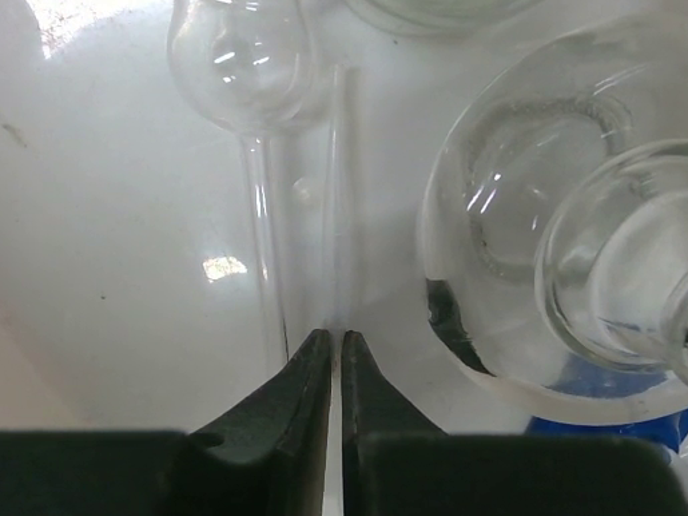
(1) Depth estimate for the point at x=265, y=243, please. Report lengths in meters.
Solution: 0.144 m
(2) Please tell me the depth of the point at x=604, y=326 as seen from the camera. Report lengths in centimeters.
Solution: 7.9 cm
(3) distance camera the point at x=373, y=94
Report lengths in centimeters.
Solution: 13.0 cm
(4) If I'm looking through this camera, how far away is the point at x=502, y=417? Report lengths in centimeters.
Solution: 16.3 cm
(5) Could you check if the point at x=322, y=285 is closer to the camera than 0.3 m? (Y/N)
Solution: Y
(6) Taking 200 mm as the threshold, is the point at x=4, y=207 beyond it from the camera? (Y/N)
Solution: N
